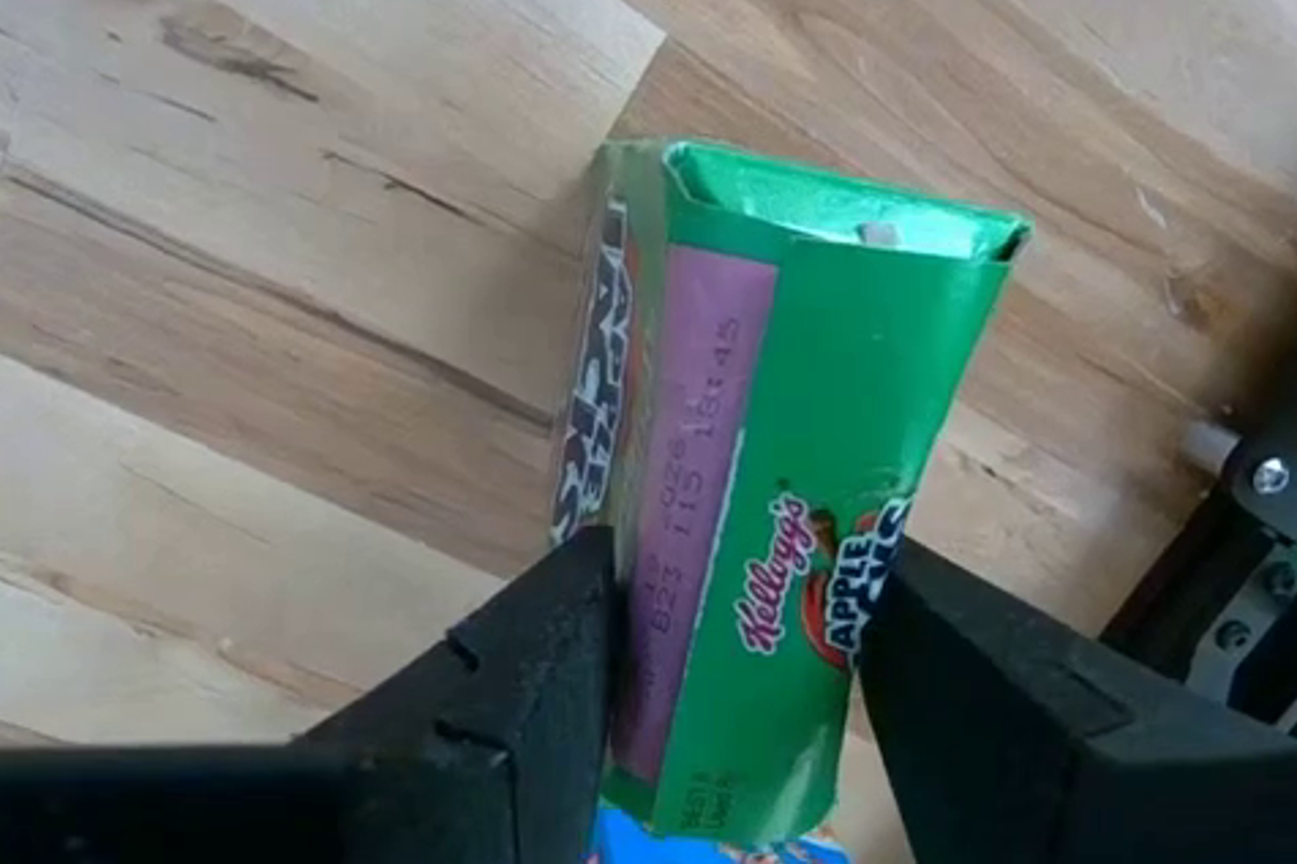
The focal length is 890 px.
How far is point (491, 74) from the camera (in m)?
0.187
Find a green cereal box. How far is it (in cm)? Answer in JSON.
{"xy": [797, 282], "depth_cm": 8.2}
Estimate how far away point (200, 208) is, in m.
0.185
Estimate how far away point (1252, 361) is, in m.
0.246
